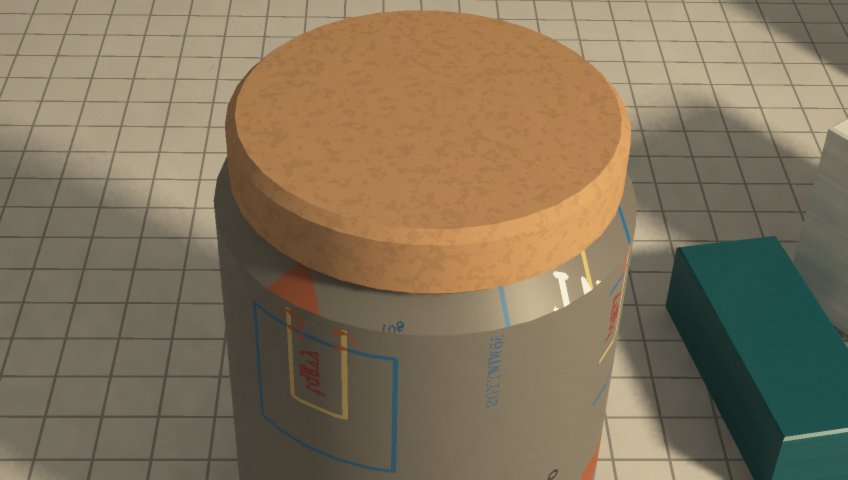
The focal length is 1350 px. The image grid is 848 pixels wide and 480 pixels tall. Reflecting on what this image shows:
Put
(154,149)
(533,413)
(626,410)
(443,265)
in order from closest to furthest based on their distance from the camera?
(443,265) < (533,413) < (626,410) < (154,149)

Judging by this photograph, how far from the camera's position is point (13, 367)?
1.207 ft

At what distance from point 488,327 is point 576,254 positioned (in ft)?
0.07

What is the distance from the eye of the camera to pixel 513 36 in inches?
11.03

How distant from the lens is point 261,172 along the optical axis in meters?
0.24

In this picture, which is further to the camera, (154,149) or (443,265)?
(154,149)

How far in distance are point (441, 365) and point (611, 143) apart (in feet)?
0.17

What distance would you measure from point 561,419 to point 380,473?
38mm

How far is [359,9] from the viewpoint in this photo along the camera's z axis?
0.52 m

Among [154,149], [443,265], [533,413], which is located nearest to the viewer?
[443,265]

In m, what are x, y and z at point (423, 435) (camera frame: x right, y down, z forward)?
(0.000, 0.037, 0.256)

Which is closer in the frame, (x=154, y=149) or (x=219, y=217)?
(x=219, y=217)

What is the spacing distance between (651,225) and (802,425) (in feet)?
0.36

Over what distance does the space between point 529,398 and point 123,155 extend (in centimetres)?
23.0

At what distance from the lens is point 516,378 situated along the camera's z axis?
251mm

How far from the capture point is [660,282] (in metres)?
0.40

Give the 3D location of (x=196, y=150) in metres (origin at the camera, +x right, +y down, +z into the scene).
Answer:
(-0.076, -0.030, 0.447)

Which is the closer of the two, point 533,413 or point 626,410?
point 533,413

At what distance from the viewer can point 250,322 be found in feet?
0.85

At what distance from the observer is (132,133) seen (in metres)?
0.45

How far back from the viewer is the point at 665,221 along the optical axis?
1.394ft

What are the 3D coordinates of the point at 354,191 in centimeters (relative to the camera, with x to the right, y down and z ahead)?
(-1.2, -0.9, 23.8)

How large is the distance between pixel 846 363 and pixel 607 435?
0.06 m
